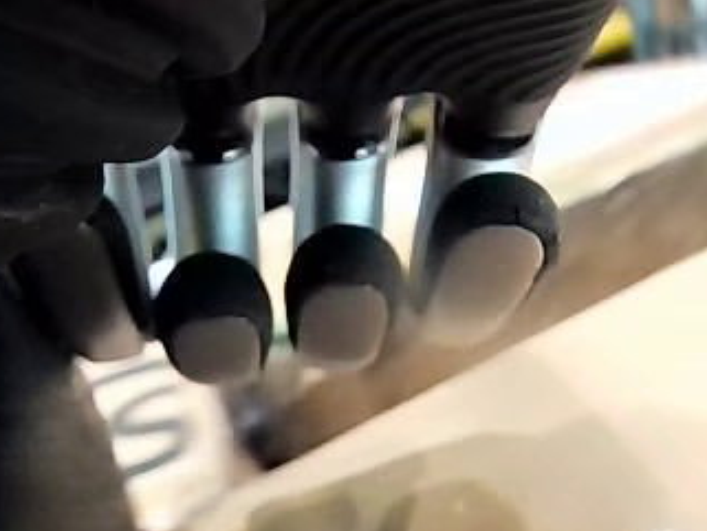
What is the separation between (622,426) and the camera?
122 millimetres

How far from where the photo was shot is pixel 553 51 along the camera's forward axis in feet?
0.291

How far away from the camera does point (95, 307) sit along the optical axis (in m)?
0.097

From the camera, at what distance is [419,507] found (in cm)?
11.6

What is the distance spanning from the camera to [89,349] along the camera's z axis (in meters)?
0.103

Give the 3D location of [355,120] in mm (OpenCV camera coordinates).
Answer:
(0, -20, 99)

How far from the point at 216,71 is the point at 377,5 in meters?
0.018

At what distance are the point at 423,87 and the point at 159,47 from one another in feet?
0.117

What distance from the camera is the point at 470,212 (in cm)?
10.4

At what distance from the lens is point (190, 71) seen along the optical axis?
0.231 feet

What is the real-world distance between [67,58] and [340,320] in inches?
2.51

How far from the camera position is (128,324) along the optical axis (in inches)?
4.08

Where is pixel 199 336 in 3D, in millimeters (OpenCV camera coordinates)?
(-24, 11, 104)

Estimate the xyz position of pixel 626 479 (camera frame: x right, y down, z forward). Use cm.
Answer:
(4.2, 3.4, 11.0)

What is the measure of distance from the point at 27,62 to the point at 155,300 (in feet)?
0.175

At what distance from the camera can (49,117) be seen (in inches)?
2.38
